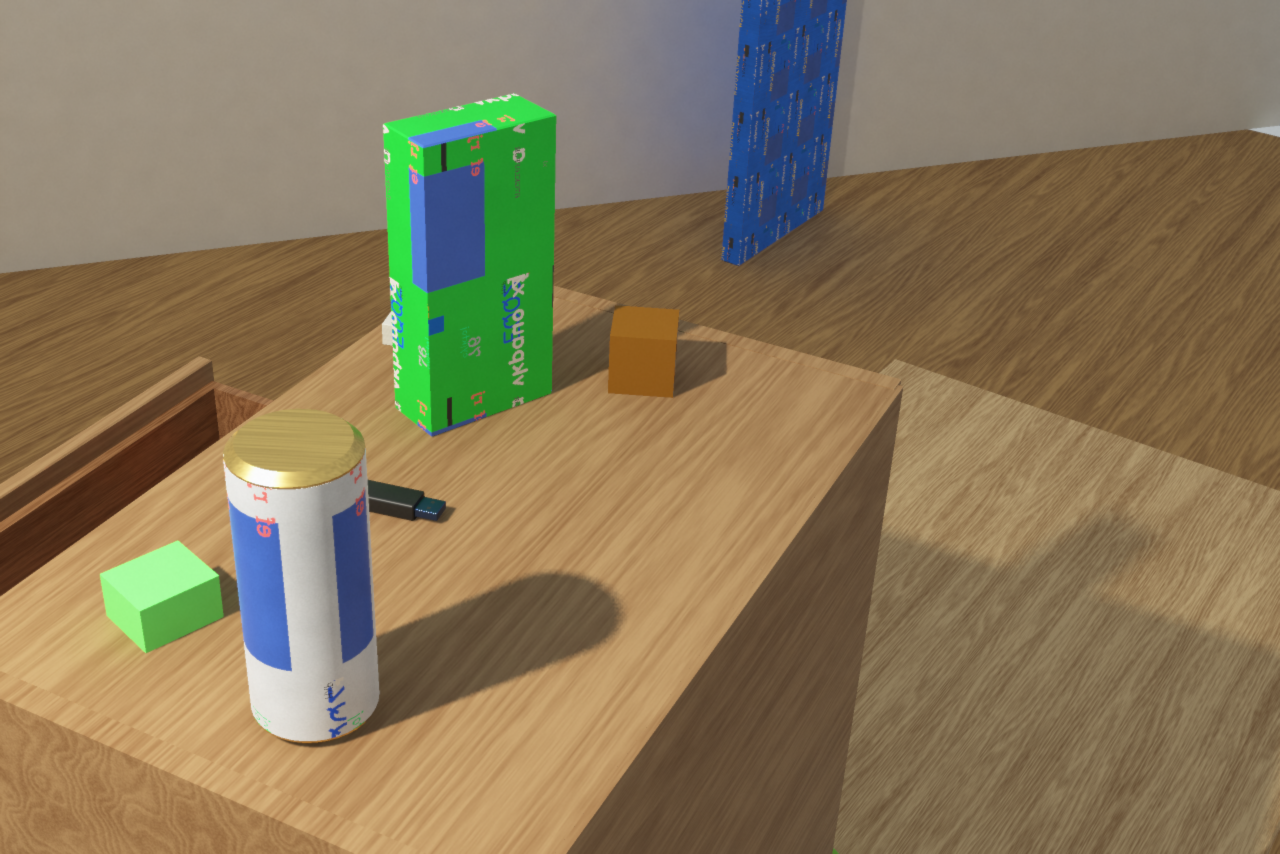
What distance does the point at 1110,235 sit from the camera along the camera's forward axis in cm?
421.3

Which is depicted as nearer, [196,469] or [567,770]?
[567,770]

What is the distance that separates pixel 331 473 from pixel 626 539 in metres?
0.227

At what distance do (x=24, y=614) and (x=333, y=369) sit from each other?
0.823 feet

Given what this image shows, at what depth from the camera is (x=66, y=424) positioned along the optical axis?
10.526ft

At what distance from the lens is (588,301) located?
99.9 centimetres

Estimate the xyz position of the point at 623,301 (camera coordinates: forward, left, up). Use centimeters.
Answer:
(377.0, 3.9, 29.7)

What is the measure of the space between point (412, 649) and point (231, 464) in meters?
0.153

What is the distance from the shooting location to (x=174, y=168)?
3774mm

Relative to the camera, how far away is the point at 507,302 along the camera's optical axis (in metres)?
0.850

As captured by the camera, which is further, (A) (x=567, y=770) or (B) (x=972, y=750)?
(B) (x=972, y=750)

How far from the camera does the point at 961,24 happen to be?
4.361 meters

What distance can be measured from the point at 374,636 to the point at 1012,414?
1456 mm

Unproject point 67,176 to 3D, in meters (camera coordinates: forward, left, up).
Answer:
(3.693, 1.328, 0.581)

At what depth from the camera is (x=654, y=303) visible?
12.363 feet

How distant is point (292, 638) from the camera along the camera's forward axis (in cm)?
62.1

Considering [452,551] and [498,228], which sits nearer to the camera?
[452,551]
